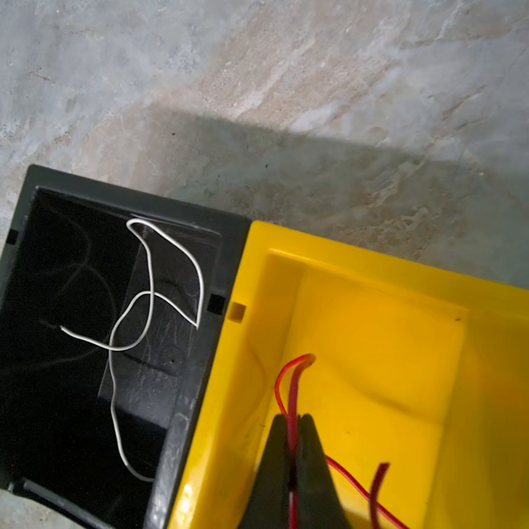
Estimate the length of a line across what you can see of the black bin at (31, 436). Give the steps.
True size ~ 17.1 cm
Edges: (48, 506), (137, 191)
Apparent size = sqrt((137 - 48)**2 + (506 - 191)**2) = 327 px
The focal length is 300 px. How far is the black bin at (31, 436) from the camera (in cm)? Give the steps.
Depth = focal length * true size / apparent size = 300 * 17.1 / 327 = 15.7 cm
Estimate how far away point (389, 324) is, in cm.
17.3
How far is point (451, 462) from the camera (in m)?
0.145
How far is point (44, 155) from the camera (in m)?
0.249
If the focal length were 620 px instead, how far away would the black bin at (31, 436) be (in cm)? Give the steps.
Depth = focal length * true size / apparent size = 620 * 17.1 / 327 = 32.4 cm
